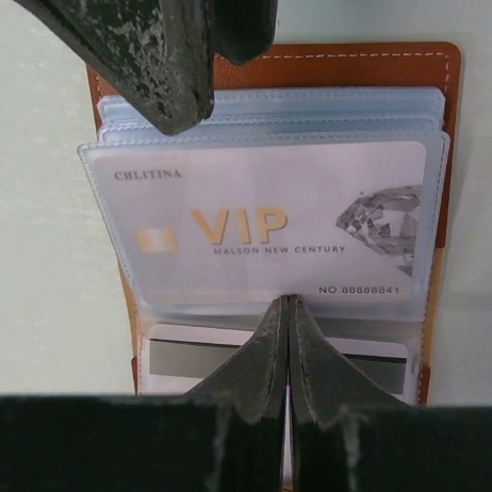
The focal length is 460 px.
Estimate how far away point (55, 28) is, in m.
0.07
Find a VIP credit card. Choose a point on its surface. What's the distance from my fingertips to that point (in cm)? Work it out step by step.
Where the fingertips would meet: at (287, 308), depth ≈ 14.9 cm
VIP credit card: at (246, 224), depth ≈ 12.8 cm
Ahead = object depth - fingertip depth = 12.8 - 14.9 = -2.1 cm
Right of the fingertips ≈ -1.1 cm
Down from the fingertips ≈ -2.6 cm
Straight-line distance = √(ahead² + right² + down²) = √((-2.1)² + (-1.1)² + (-2.6)²) = 3.5 cm
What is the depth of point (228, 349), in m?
0.15
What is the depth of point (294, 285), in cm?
14.1
